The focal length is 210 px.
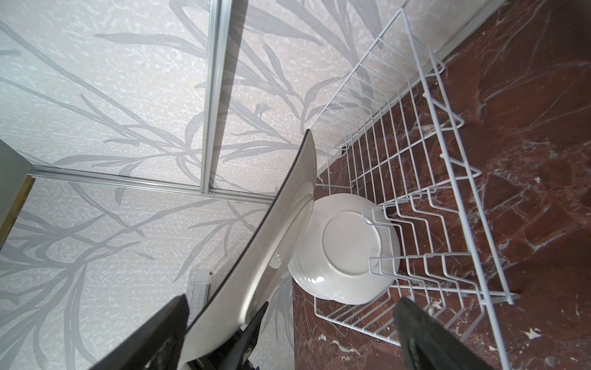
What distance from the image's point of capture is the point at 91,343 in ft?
2.060

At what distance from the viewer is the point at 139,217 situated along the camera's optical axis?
31.36 inches

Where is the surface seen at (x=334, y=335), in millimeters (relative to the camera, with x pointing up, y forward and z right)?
(-377, 563, 125)

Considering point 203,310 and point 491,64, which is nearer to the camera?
point 203,310

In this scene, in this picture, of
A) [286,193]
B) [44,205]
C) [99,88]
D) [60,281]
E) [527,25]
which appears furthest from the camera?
[44,205]

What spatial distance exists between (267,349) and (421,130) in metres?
0.858

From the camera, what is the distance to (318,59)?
0.422m

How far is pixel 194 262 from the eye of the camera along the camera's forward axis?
2.658 feet

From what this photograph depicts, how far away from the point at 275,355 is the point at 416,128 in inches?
34.04

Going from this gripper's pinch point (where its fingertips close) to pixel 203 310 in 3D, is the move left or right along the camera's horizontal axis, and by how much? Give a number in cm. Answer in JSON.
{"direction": "left", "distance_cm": 6.1}

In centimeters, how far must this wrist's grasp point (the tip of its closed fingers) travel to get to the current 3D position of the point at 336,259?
29.9

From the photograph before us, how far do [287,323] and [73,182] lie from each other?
0.955m

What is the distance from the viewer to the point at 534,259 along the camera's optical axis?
0.793 ft

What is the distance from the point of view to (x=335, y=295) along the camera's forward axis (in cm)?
36.3

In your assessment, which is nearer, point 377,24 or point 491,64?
point 491,64

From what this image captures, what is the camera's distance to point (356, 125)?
58.0 centimetres

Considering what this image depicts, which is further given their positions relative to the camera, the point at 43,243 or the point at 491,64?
the point at 43,243

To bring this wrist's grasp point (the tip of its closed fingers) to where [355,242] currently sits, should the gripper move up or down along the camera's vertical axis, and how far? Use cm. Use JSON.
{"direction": "down", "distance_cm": 4.6}

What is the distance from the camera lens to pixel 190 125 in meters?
0.579

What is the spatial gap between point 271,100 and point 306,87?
92mm

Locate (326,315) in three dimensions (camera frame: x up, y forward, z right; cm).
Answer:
(-35.2, 60.5, 11.2)

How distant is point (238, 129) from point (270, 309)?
676 millimetres

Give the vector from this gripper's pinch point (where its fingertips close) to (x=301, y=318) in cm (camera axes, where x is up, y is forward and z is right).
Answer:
(-39.0, 64.7, 4.9)

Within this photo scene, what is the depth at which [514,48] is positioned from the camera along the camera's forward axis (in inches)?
11.13

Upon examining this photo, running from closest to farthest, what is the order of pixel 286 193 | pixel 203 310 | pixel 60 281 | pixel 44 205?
pixel 203 310 → pixel 286 193 → pixel 60 281 → pixel 44 205

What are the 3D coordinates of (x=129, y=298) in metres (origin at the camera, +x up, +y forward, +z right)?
(-0.351, 0.700, -0.535)

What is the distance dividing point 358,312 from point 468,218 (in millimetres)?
290
